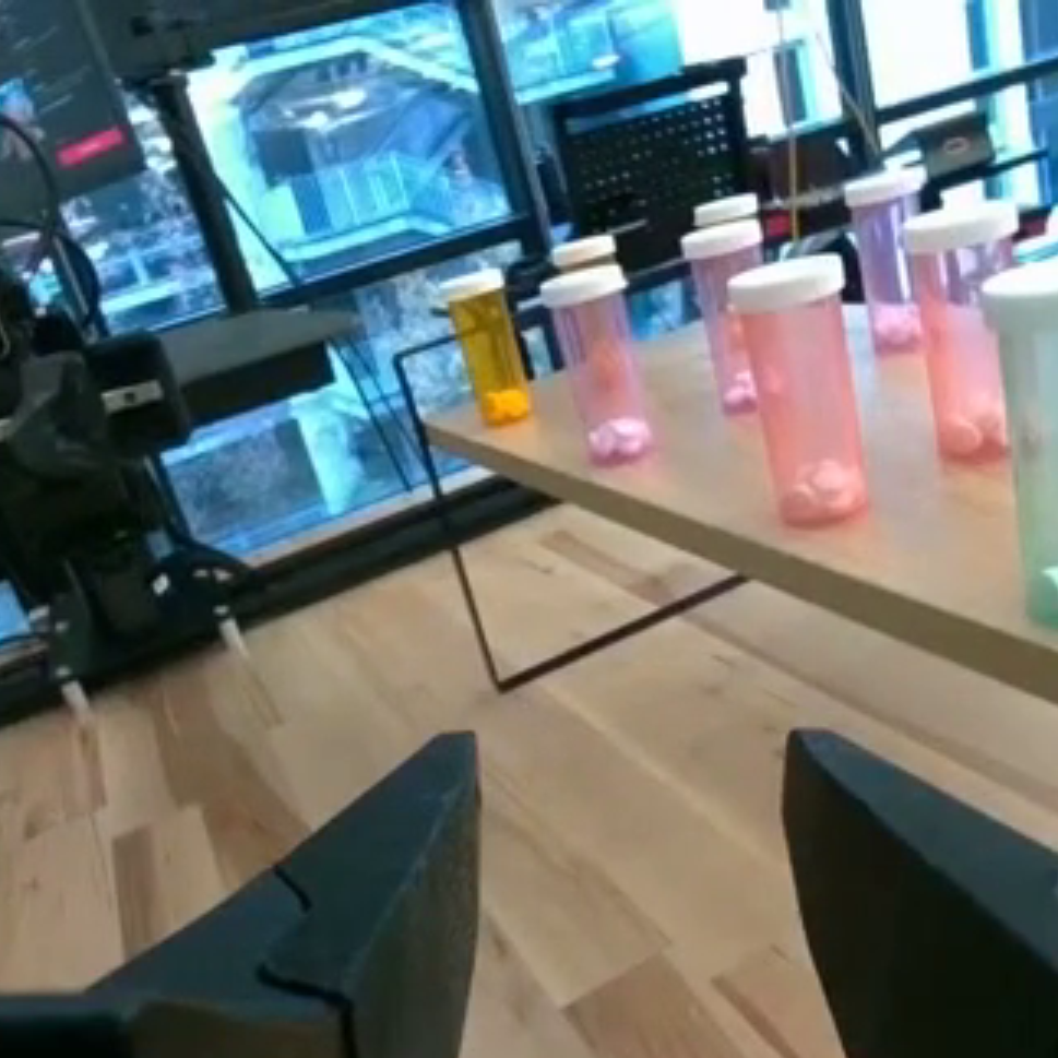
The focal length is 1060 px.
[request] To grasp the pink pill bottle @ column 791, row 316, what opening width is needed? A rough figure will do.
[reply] A grasp on the pink pill bottle @ column 791, row 316 requires a jaw opening of about 1 inch.
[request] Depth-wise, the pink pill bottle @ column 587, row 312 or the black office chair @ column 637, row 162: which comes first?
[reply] Between the black office chair @ column 637, row 162 and the pink pill bottle @ column 587, row 312, the nearer to the camera turns out to be the pink pill bottle.
